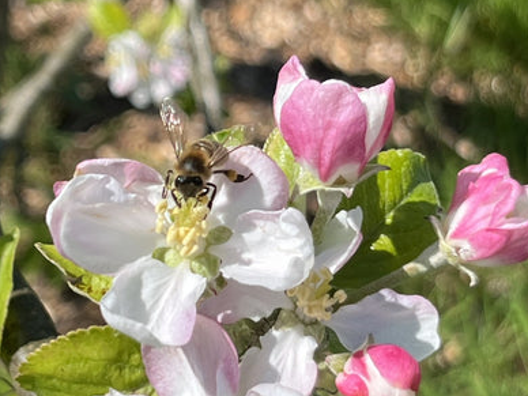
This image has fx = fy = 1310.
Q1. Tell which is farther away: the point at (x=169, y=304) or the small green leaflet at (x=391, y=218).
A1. It's the small green leaflet at (x=391, y=218).

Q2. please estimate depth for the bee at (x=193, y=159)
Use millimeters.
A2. Its depth is about 180 millimeters.

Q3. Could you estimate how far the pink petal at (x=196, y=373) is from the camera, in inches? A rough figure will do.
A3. The camera is 6 inches from the pink petal at (x=196, y=373).

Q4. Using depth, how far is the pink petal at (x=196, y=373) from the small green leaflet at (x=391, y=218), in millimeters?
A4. About 40 millimeters.

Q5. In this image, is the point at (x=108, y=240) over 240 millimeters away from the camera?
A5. no

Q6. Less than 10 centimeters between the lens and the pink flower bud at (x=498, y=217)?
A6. no

